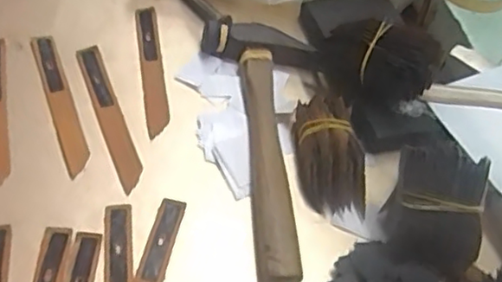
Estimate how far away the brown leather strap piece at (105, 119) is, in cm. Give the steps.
Edge pixels: (84, 49), (135, 186)
True span ~ 10.3 cm
Span in pixels = sqrt((135 - 84)**2 + (186 - 49)**2) = 146 px
Focal length ~ 630 px
Depth = focal length * true span / span in pixels = 630 * 10.3 / 146 = 44.4 cm
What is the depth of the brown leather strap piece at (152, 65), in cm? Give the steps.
Edge pixels: (145, 8), (159, 134)
True span ~ 9.7 cm
Span in pixels = sqrt((159 - 145)**2 + (134 - 8)**2) = 127 px
Depth = focal length * true span / span in pixels = 630 * 9.7 / 127 = 48.1 cm
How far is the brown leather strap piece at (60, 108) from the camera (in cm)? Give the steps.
Edge pixels: (39, 36), (81, 172)
True span ~ 10.0 cm
Span in pixels = sqrt((81 - 39)**2 + (172 - 36)**2) = 142 px
Depth = focal length * true span / span in pixels = 630 * 10.0 / 142 = 44.4 cm
